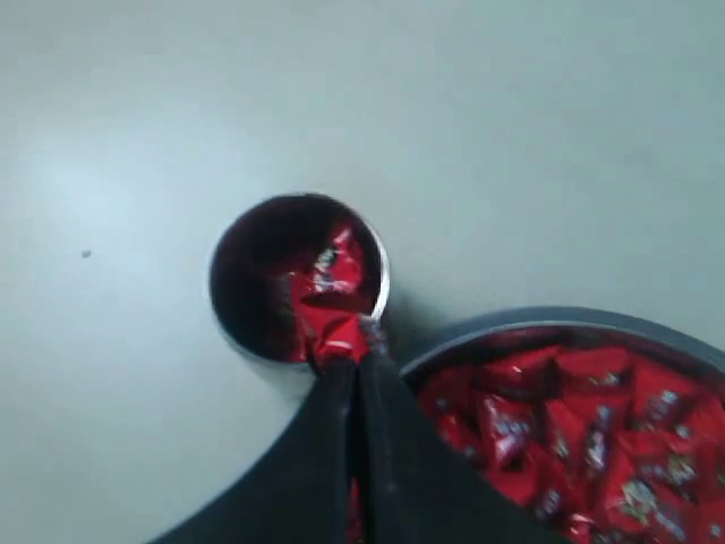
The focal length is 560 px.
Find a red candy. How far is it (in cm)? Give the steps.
Pixel: (504, 419)
Endpoints: (505, 399), (508, 463)
Apparent span = √((508 − 505)² + (463 − 399)²) = 64 px
True span ≈ 2.5 cm
Distance = focal length × true span ÷ apparent span = 560 × 2.5 ÷ 64 = 21.9 cm
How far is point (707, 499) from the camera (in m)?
0.222
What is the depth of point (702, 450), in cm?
21.9
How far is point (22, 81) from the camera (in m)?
0.335
